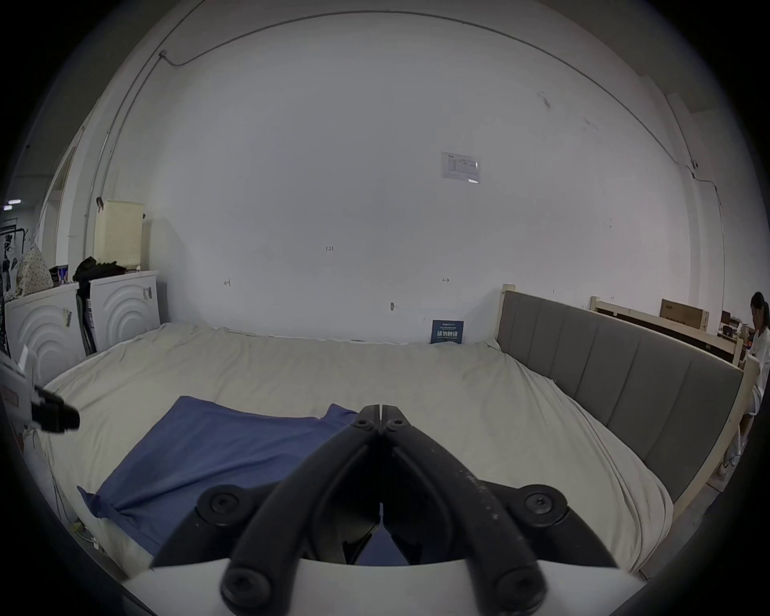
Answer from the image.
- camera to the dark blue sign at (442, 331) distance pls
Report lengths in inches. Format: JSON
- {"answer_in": 48.2}
